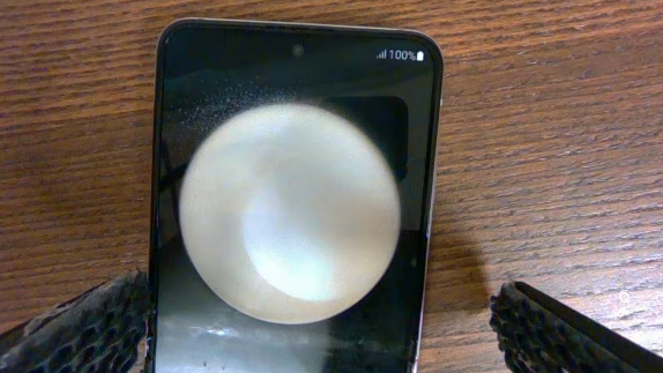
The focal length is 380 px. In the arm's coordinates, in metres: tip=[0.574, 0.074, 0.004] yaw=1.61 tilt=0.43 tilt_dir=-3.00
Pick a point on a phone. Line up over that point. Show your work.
Phone: at (238, 66)
Going straight down, the gripper lands at: (326, 296)
Offset right in the image ≈ -0.022 m
Offset up in the image ≈ 0.059 m
Image right, in the arm's axes = (cos(yaw), sin(yaw)) = (cos(1.61), sin(1.61)) = (-0.039, 0.999)
Image up, in the arm's axes = (-sin(yaw), cos(yaw)) = (-0.999, -0.039)
Move = offset right × image right + offset up × image up = -0.022 × (-0.039, 0.999) + 0.059 × (-0.999, -0.039) = (-0.058, -0.024) m
Goal = tip + move = (0.574, 0.074) + (-0.058, -0.024) = (0.516, 0.050) m
Length of the move = √((-0.058)² + (-0.024)²) = 0.063 m
Lined up before moving (within 0.02 m)? 0.063 ≥ 0.02, so no
